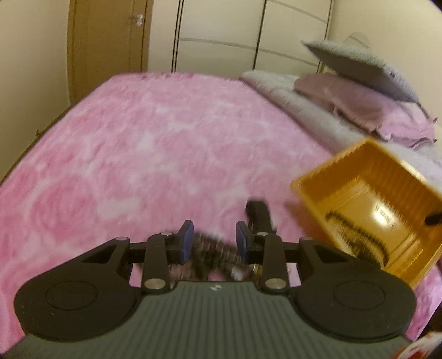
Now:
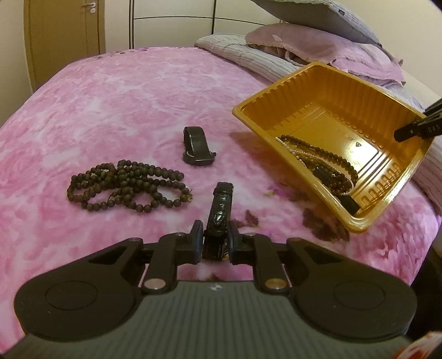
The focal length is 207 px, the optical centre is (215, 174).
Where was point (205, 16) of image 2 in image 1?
[249, 46]
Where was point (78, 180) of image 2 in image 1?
hidden
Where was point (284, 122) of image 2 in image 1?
[332, 196]
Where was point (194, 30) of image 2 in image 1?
[237, 59]
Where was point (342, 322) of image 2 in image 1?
on the gripper
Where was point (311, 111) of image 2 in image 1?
[358, 187]
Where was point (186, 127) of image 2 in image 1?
[250, 201]
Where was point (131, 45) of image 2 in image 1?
[173, 65]
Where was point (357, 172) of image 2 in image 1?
[389, 253]
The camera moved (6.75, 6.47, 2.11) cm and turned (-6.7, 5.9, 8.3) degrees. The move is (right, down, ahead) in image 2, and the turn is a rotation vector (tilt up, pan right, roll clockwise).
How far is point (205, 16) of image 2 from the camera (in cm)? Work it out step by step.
Match in image 1: (249, 46)
Lens distortion: too large to triangulate
Depth by eye ≈ 176.6 cm
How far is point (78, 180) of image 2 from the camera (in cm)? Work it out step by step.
Match in image 1: hidden, so can't triangulate
Depth by eye ≈ 19.5 cm
